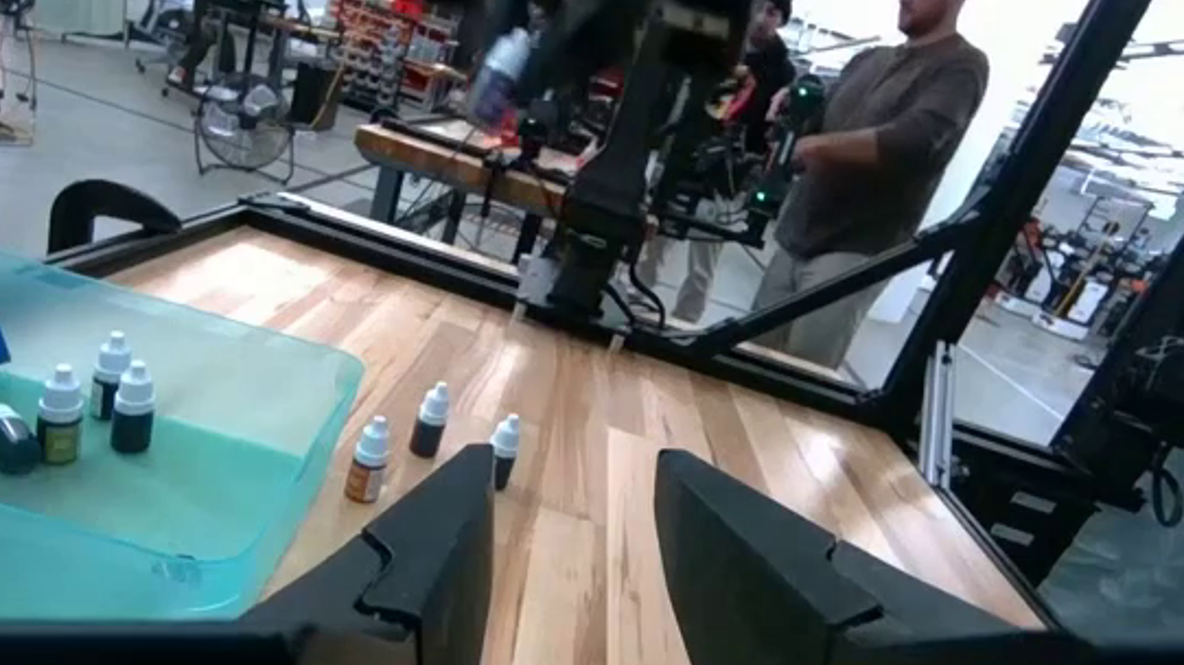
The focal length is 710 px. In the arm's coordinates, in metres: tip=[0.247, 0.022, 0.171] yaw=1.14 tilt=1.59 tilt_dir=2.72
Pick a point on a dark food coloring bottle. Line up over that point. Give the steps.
Dark food coloring bottle: pixel (427, 429)
Going straight down, the gripper lands: below the picture
Error right in the picture: about -0.033 m
Error up in the picture: about 0.300 m
Picture right, in the arm's axes = (cos(yaw), sin(yaw)) = (cos(1.14), sin(1.14)) = (0.418, 0.909)
Picture up, in the arm's axes = (-sin(yaw), cos(yaw)) = (-0.909, 0.418)
Move = error right * picture right + error up * picture up = -0.033 * (0.418, 0.909) + 0.300 * (-0.909, 0.418) = (-0.286, 0.095) m
Goal = tip + move = (0.247, 0.022) + (-0.286, 0.095) = (-0.039, 0.117) m
Length of the move = sqrt((-0.286)^2 + 0.095^2) = 0.301 m
Lined up already (within 0.02 m)? 0.301 >= 0.02, so no
